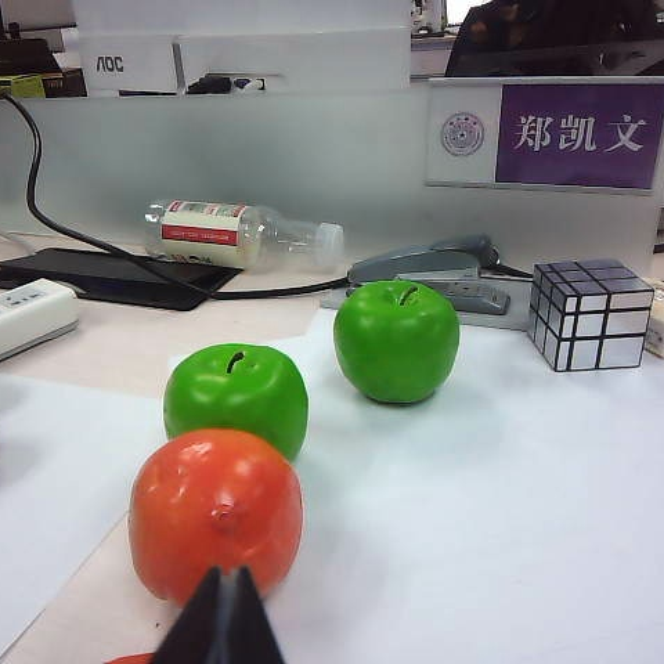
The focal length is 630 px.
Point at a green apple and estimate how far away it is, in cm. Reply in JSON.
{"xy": [396, 328], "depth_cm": 37.7}
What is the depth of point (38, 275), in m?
0.651
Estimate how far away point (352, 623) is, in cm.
27.1
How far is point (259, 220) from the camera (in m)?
0.618
